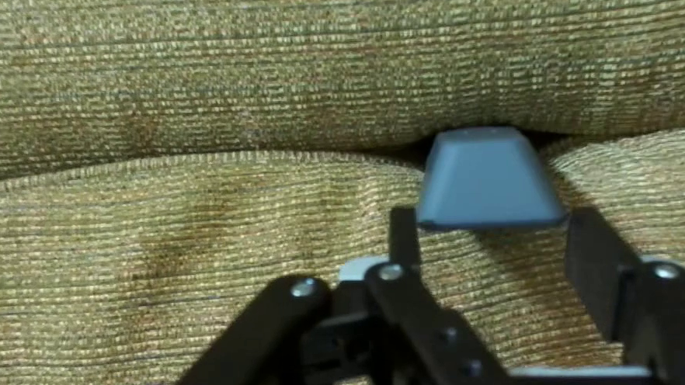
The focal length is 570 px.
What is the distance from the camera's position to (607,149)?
246 mm

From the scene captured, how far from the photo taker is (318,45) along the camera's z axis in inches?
8.83

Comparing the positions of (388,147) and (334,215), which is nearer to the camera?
(334,215)

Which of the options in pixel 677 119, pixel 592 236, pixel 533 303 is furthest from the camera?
pixel 677 119

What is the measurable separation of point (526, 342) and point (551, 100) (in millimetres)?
100

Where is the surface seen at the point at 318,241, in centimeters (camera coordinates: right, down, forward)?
(-0.9, 1.9, 22.8)

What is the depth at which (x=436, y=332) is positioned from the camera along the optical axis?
0.096 m

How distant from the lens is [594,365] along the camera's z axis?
0.213 m

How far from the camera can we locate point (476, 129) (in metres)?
0.229

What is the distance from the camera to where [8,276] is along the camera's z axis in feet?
0.779

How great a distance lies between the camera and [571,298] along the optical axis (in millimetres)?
217

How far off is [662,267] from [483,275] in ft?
0.328

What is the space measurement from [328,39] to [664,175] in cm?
14.8

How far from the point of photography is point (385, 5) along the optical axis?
216 mm

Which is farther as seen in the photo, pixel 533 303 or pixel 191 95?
pixel 191 95

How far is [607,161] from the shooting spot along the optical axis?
24.0 centimetres

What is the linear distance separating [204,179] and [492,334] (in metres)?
0.131

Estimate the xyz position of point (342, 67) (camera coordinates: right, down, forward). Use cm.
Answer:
(0.0, -5.0, 22.8)

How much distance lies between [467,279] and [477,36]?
0.311 ft

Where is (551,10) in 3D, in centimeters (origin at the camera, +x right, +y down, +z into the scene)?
(7.9, -6.9, 21.1)

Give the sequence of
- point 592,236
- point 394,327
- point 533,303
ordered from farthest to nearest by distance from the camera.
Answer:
1. point 533,303
2. point 592,236
3. point 394,327

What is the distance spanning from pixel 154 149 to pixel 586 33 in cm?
18.7

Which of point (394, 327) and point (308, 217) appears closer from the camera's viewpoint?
point (394, 327)
